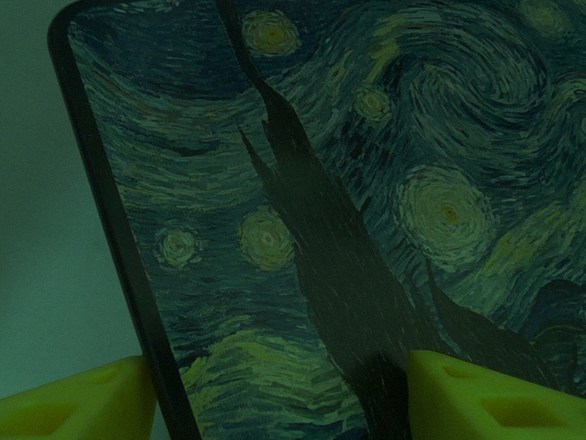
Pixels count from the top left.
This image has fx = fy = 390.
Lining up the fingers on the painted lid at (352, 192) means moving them 0.7 inches right and 1.5 inches up.
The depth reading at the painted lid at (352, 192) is 3.9 inches.
